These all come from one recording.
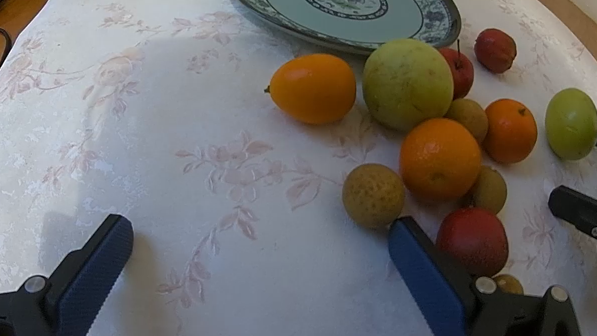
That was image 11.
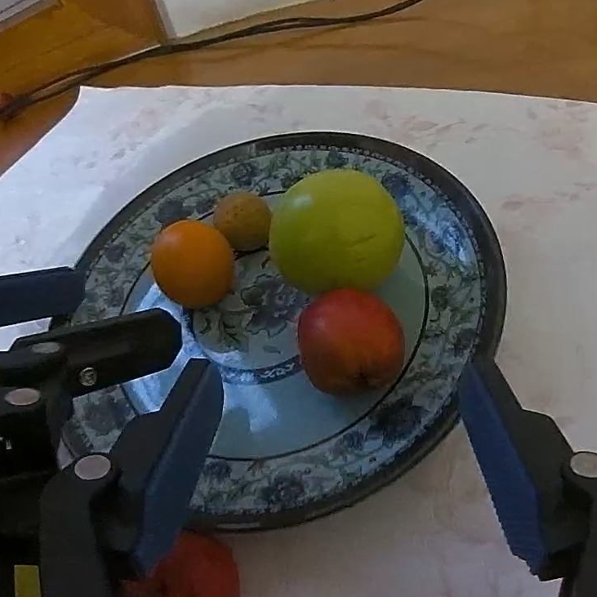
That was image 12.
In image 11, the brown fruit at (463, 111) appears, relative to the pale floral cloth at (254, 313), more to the right.
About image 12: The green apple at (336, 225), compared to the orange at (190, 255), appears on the right side in the image.
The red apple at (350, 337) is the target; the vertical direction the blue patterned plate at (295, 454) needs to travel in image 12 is up.
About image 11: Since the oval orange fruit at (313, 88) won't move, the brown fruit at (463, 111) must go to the left in the image to meet it.
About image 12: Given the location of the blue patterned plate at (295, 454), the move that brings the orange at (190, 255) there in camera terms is 2 inches to the right, 2 inches down and 1 inch back.
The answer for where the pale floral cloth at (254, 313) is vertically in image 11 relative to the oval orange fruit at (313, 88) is down.
